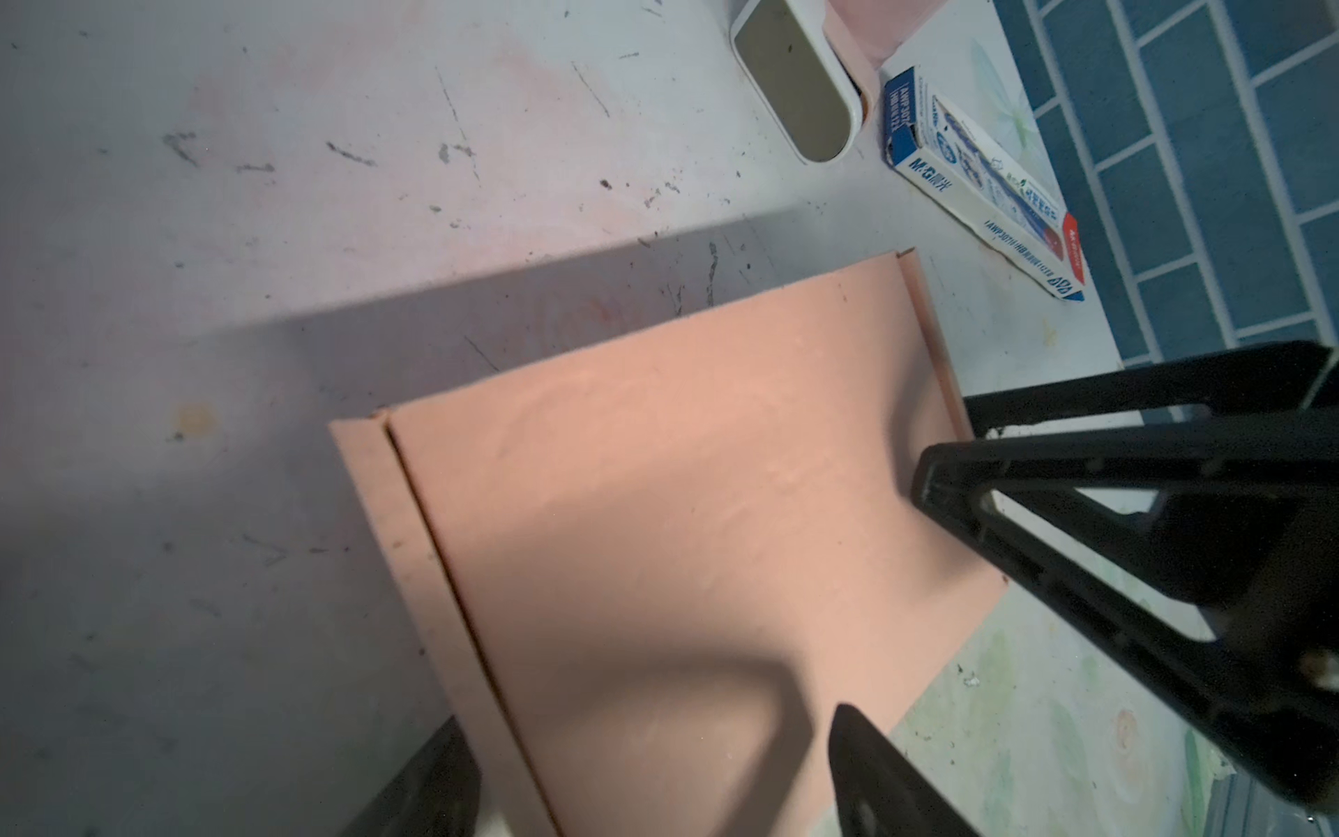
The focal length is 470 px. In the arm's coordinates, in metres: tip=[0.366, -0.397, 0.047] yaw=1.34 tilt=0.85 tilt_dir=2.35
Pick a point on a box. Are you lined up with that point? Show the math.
Box: pixel (946, 155)
Spot straight below the gripper: (647, 730)
Offset right in the image ≈ 0.183 m
Offset up in the image ≈ 0.223 m
Image right, in the arm's axes = (cos(yaw), sin(yaw)) = (cos(1.34), sin(1.34)) = (0.229, 0.973)
Image up, in the arm's axes = (-sin(yaw), cos(yaw)) = (-0.973, 0.229)
Move = offset right × image right + offset up × image up = 0.183 × (0.229, 0.973) + 0.223 × (-0.973, 0.229) = (-0.175, 0.229) m
Target = tip + move = (0.366, -0.397) + (-0.175, 0.229) = (0.191, -0.168) m
Length of the move = √((-0.175)² + 0.229²) = 0.288 m
Lined up (within 0.02 m)? 0.288 ≥ 0.02, so no
